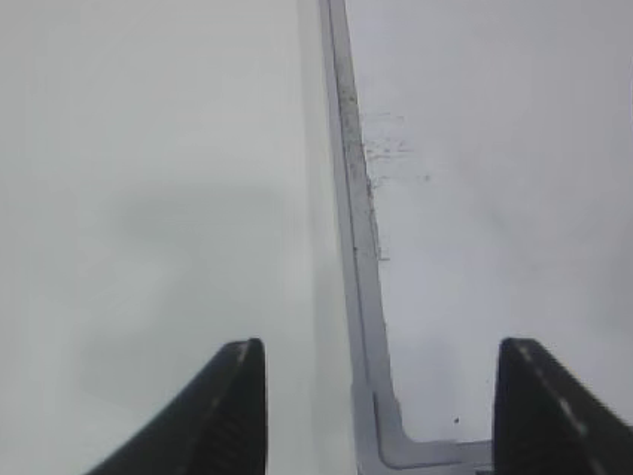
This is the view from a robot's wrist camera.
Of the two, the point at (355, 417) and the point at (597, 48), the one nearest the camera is the point at (355, 417).
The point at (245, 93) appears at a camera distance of 45 cm.
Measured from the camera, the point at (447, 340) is 34 cm away.
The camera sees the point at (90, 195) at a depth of 41 cm.
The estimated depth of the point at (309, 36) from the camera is 48 cm.
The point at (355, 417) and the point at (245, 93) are 22 cm apart.
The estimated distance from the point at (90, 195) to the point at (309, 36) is 17 cm.
